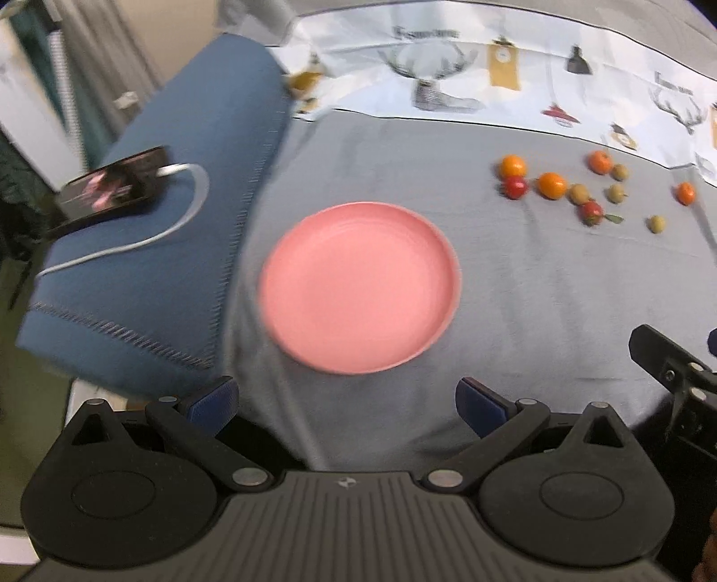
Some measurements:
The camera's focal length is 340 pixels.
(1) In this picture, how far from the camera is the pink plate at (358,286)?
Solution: 35.0 centimetres
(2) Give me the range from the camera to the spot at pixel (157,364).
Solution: 23.2 centimetres
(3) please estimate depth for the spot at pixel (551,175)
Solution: 36.4 centimetres
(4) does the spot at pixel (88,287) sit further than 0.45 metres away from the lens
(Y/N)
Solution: N
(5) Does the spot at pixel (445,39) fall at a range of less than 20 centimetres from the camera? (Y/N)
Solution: N
